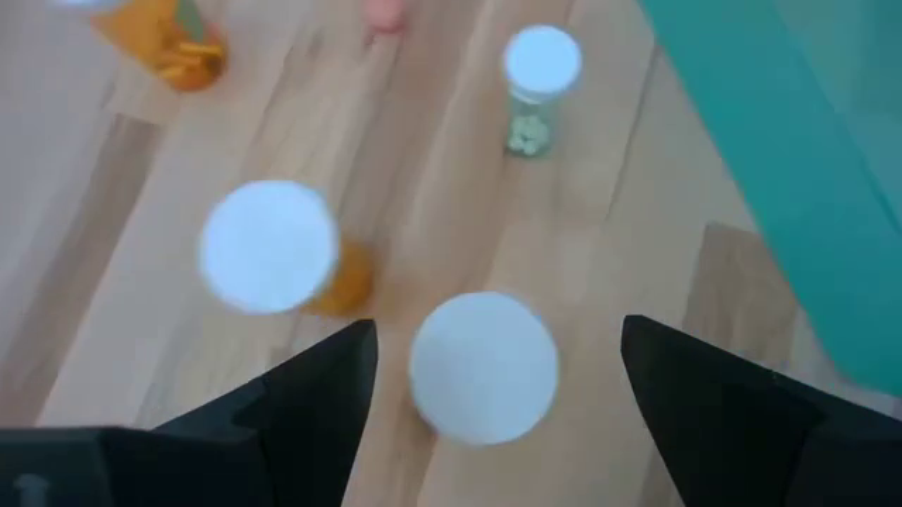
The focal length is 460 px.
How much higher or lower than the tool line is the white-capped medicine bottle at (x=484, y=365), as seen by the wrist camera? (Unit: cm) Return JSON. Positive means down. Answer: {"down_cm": 2.1}
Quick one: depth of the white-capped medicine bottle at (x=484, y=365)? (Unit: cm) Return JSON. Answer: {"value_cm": 13.6}
